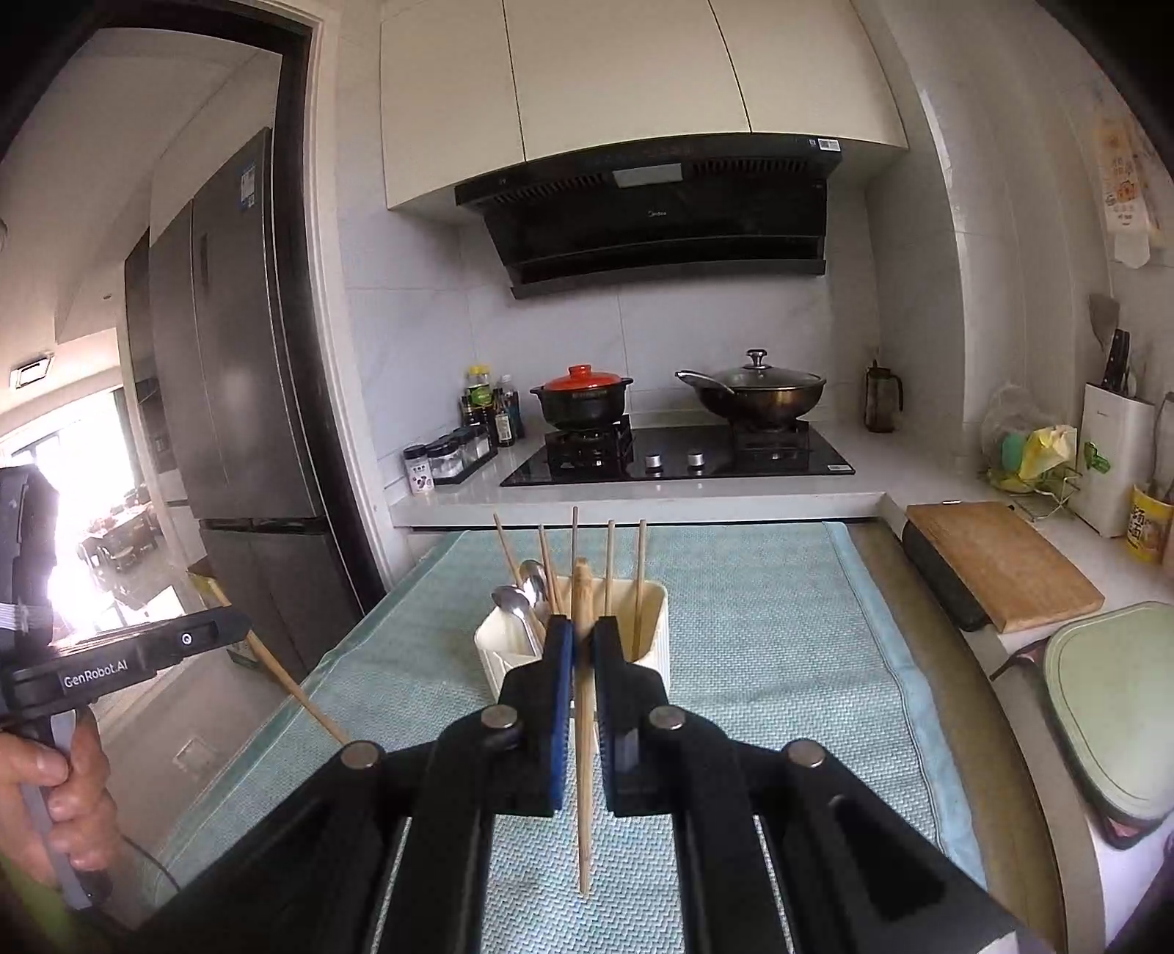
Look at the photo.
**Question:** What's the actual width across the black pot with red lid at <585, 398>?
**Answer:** 8.3 inches

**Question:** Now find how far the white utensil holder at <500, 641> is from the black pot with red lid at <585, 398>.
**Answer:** 28.2 inches

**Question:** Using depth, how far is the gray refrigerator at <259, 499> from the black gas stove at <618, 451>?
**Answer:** 39.2 inches

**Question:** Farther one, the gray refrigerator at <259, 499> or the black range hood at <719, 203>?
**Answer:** The gray refrigerator

